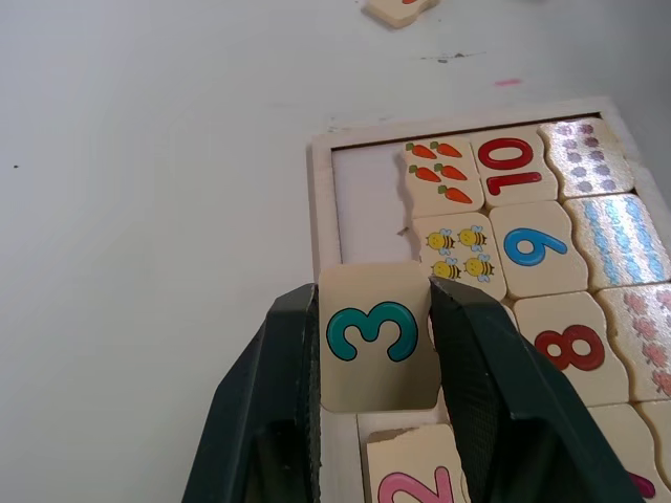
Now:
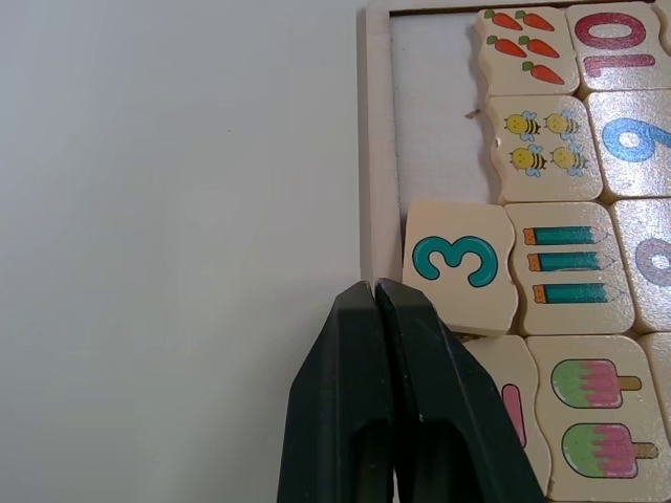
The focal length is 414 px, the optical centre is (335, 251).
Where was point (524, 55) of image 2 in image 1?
[439, 180]
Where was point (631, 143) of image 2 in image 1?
[527, 249]
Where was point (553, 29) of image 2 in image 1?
[460, 156]
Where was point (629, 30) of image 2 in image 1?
[520, 152]
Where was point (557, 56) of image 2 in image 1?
[465, 178]
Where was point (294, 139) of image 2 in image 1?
[259, 267]
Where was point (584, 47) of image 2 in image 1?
[486, 169]
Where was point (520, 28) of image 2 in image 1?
[435, 157]
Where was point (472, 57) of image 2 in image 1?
[400, 182]
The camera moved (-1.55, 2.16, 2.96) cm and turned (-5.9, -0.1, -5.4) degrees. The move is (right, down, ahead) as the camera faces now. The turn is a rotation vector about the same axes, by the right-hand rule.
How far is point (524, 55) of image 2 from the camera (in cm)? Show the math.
Match in image 1: (439, 180)
Lens distortion: small
Corrected for the turn = (439, 180) rotated by (5.9, 0.1, 5.4) degrees = (450, 146)
Disparity in y = 146 − 55 = 91 px
Pixels from centre = 146 − 251 = -105 px
Depth = (focal length × move down − pixels from centre × move ahead) ÷ disparity = (414 × 2.16 − (-105) × 2.96) ÷ 91 = (894.24 − (-310.8)) ÷ 91 = 1205.04 ÷ 91 = 13.2 cm
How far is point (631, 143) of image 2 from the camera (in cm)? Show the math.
Match in image 1: (527, 249)
Lens distortion: small
Corrected for the turn = (527, 249) rotated by (5.9, 0.1, 5.4) degrees = (530, 224)
Disparity in x = 530 − 631 = -101 px
Pixels from centre = 530 − 335 = 195 px
Depth = (focal length × move right − pixels from centre × move ahead) ÷ disparity = (414 × (-1.55) − 195 × 2.96) ÷ (-101) = (-641.7 − 577.2) ÷ (-101) = -1218.9 ÷ (-101) = 12.1 cm
